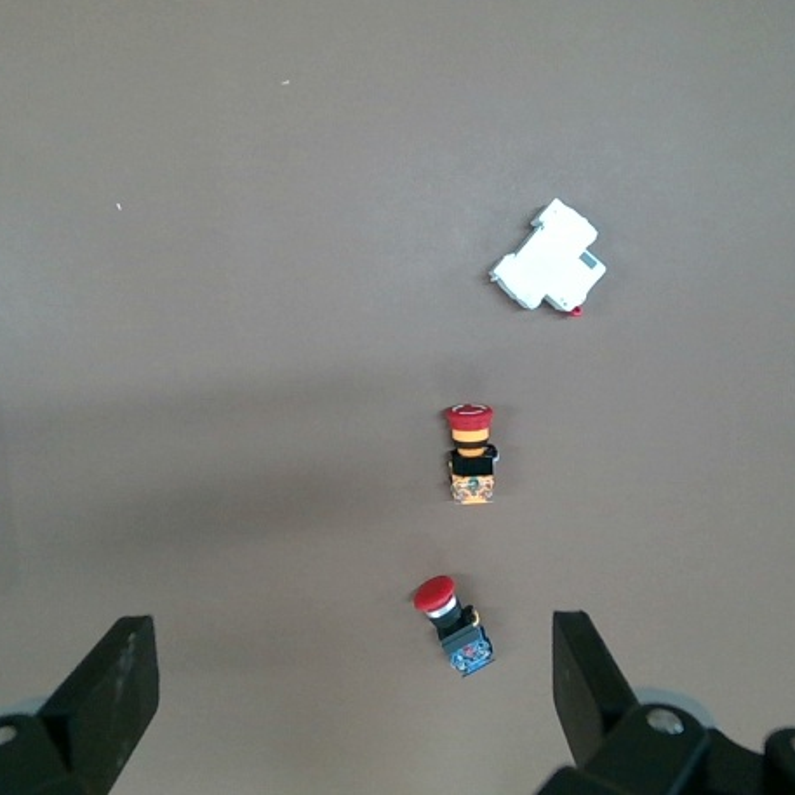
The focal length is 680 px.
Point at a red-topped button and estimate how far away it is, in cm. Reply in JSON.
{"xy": [467, 416], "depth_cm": 53.5}
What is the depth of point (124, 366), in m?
0.559
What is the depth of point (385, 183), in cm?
53.9
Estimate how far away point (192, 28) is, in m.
0.525
